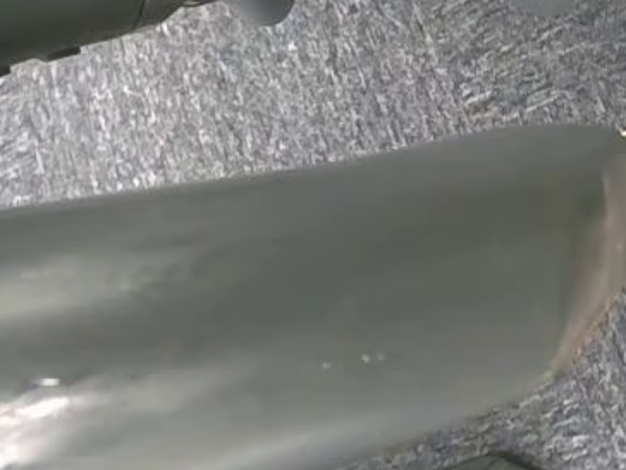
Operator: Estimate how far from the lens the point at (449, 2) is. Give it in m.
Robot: approximately 0.69 meters
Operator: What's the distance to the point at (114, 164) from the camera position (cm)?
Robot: approximately 86 centimeters
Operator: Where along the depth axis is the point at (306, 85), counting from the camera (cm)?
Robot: approximately 76 centimeters
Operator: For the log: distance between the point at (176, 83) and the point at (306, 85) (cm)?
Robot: approximately 16 centimeters
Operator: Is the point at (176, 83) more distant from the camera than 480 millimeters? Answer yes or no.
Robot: yes
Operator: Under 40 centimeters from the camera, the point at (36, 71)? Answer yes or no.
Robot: no
